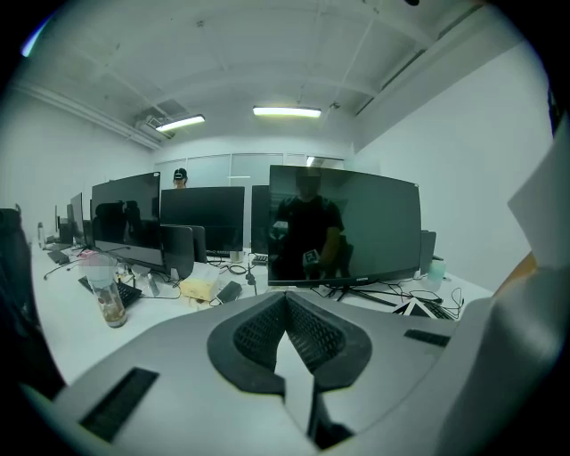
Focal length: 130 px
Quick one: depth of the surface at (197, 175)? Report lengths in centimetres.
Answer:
roughly 294.4 centimeters
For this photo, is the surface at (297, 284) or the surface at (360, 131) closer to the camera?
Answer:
the surface at (297, 284)
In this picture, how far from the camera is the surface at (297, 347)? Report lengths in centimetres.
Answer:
roughly 8.6 centimeters
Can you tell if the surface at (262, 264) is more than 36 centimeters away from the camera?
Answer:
yep
